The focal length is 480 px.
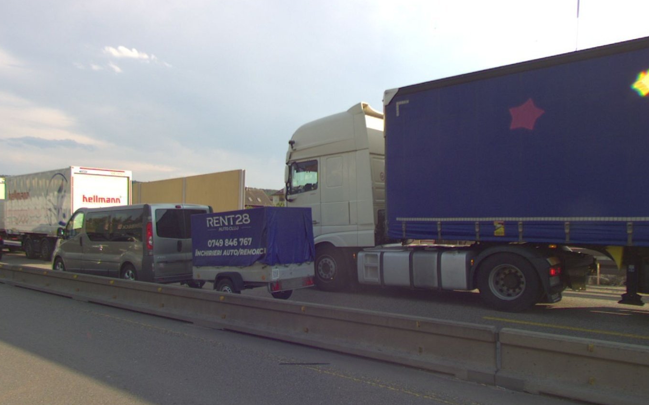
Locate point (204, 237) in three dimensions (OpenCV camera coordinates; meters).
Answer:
(-2.47, 0.70, 9.65)

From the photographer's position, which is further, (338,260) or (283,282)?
(338,260)

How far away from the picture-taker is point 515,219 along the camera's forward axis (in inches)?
315

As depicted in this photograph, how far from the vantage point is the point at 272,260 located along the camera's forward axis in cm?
766

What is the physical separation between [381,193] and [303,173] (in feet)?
6.88

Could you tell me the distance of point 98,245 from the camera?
34.3 ft

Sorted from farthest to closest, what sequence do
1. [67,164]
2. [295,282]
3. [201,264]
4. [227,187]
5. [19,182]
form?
[227,187] → [19,182] → [67,164] → [201,264] → [295,282]

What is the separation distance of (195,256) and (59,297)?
313 centimetres

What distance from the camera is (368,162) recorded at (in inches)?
384

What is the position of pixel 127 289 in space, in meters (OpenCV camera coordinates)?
(-3.47, 1.49, 8.15)

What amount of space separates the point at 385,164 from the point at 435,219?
155 centimetres

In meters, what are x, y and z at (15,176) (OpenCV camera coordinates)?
(-14.40, -1.20, 21.51)

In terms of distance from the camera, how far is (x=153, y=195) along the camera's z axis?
97.5 feet

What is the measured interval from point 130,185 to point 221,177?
259 inches

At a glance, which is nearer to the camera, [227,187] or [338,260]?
[338,260]

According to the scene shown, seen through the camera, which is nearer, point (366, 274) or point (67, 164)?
point (366, 274)

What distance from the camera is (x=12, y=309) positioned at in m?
8.12

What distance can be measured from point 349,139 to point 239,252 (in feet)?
11.3

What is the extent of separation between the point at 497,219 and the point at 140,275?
22.3 feet

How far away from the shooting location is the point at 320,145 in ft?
34.5

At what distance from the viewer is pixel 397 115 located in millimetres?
9407

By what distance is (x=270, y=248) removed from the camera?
770cm

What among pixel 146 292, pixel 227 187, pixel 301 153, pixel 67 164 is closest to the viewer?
pixel 146 292
